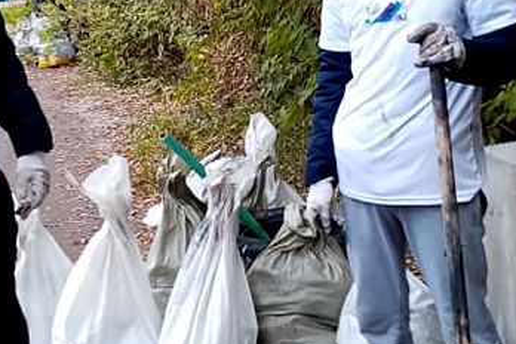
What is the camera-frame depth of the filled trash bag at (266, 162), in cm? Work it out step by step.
Opposite edges: (251, 113), (284, 209)
Physical size parallel to the image plane ≈ 37.4 cm
Size in pixels = √((284 - 251)² + (209 - 113)²) = 102 px
Focal length ≈ 950 px
Depth = focal length × physical size / size in pixels = 950 × 37.4 / 102 = 348.3 cm
